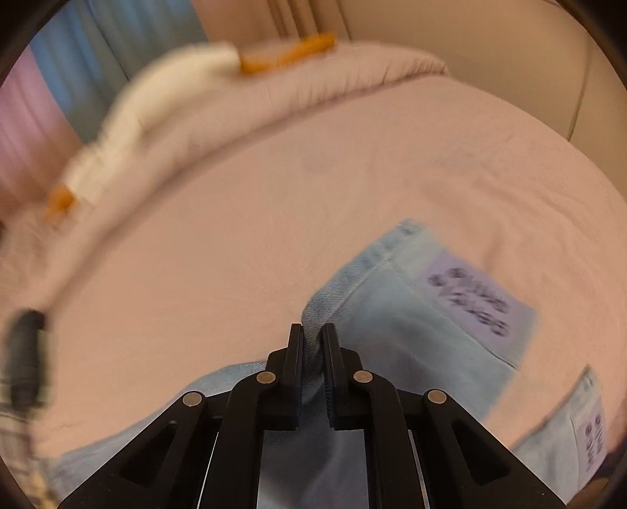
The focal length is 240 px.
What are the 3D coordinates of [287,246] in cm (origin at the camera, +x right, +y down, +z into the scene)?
(-2.3, -1.9, 24.1)

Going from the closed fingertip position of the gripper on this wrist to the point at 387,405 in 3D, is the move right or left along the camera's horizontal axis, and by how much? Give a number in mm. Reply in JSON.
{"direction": "right", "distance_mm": 22}

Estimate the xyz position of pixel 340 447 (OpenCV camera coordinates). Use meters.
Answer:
(0.018, 0.112, 0.117)

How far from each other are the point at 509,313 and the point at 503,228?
0.097 m

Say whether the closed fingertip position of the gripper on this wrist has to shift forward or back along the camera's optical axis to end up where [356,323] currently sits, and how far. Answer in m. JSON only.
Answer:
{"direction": "forward", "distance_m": 0.031}

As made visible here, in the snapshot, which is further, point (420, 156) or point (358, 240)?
point (420, 156)

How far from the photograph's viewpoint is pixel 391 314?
0.524ft

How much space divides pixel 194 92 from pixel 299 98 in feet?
0.868

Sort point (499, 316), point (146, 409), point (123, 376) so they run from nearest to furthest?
1. point (499, 316)
2. point (146, 409)
3. point (123, 376)

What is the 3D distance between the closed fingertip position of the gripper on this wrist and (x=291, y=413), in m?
0.067

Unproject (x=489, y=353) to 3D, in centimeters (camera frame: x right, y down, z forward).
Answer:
(12.9, 6.4, 13.0)

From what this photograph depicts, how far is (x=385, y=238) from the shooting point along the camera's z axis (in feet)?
0.648

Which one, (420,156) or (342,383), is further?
(420,156)

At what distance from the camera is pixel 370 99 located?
38.6 centimetres

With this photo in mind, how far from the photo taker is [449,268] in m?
0.172

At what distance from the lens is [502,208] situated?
0.196 meters

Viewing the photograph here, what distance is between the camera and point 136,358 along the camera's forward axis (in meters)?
0.217

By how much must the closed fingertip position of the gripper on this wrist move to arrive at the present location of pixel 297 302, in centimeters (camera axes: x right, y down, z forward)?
(-1.2, -0.5, 7.7)

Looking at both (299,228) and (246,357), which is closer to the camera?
(246,357)

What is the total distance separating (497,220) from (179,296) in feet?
1.174

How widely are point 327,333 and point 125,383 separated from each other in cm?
27.5

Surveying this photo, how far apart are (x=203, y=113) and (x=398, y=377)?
52.8 centimetres

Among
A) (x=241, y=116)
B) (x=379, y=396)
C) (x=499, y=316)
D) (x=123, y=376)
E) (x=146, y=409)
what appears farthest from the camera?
(x=241, y=116)

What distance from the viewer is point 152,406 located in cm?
18.2

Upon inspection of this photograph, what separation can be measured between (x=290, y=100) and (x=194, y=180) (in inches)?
9.17

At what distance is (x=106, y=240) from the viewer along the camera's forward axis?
348mm

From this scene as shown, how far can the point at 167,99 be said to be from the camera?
1.251 ft
